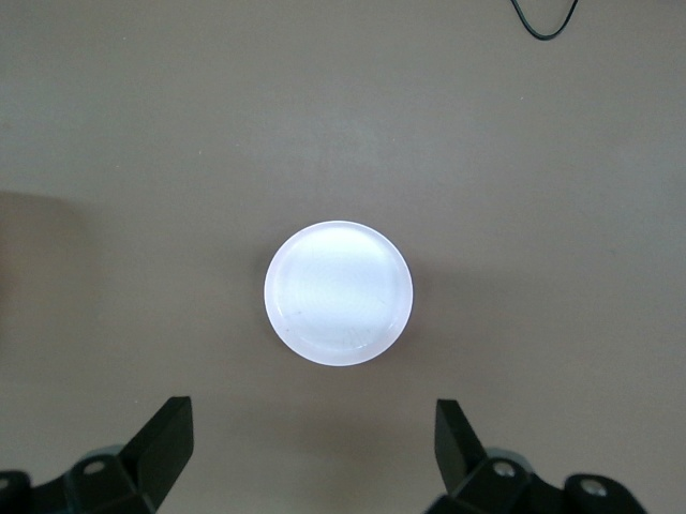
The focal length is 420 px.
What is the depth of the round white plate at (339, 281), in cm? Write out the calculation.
Actual span ≈ 18.4 cm
Edges: (265, 293), (412, 293)
Span in the image = 412 - 265 = 147 px
Distance from the camera = focal length * actual span / span in the image = 420 * 18.4 / 147 = 52.6 cm
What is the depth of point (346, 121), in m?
0.506
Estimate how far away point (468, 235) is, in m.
0.520
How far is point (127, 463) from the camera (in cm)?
11.3
